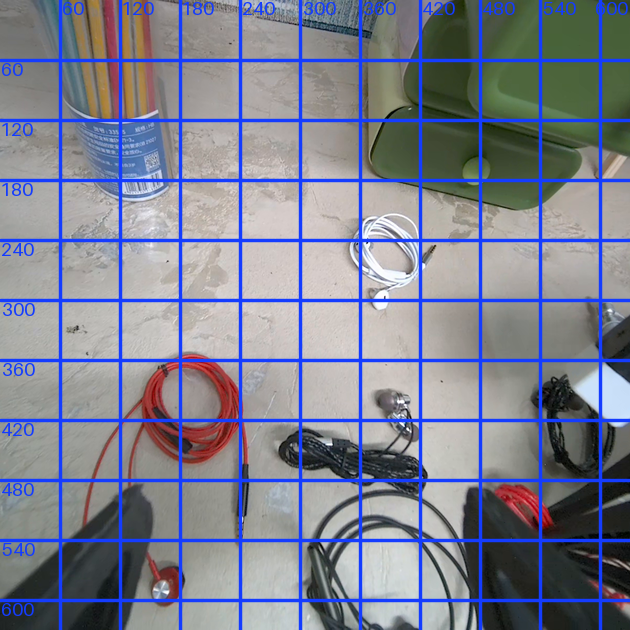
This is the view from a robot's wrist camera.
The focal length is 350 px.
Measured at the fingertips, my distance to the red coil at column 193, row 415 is 14.9 centimeters.
